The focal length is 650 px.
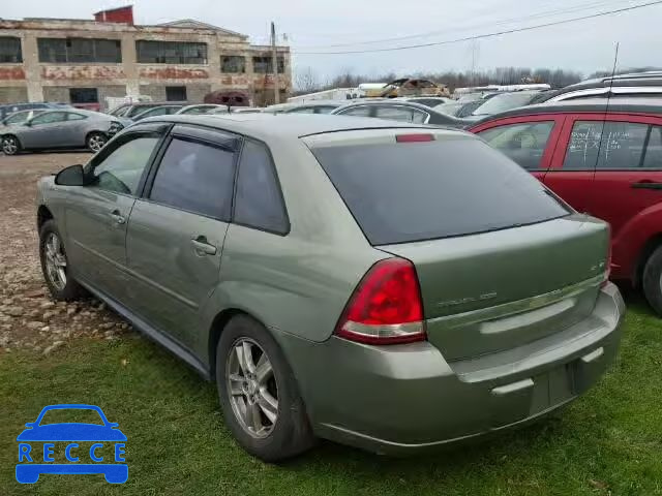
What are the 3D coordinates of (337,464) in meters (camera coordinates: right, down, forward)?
(0.03, 0.99, 2.96)

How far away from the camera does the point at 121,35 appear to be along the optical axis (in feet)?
159

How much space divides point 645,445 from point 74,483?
2.64 metres

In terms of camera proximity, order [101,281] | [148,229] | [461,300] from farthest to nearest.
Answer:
1. [101,281]
2. [148,229]
3. [461,300]

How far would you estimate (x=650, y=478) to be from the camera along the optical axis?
2799 millimetres

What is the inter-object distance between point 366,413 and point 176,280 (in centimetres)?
140

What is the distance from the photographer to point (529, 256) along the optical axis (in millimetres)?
2627

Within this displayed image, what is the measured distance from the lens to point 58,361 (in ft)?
13.6

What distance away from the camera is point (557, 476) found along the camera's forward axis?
9.36 ft

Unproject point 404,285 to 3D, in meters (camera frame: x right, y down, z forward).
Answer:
(0.27, 0.14, 2.39)

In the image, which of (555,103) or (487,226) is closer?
(487,226)

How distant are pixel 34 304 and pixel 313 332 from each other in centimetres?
365

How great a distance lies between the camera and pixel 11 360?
13.7 ft

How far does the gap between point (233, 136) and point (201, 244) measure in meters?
0.58

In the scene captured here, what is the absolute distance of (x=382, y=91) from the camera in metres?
28.5

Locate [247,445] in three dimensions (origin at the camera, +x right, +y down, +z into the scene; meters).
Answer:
(-0.39, 0.92, 3.01)

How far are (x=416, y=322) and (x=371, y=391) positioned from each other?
0.99 feet

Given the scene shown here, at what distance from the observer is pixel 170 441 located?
3.17m

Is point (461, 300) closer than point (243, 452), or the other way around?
point (461, 300)

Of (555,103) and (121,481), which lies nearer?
(121,481)

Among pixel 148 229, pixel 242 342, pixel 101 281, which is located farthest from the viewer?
pixel 101 281

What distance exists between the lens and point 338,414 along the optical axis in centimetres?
251

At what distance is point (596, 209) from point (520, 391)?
9.16ft
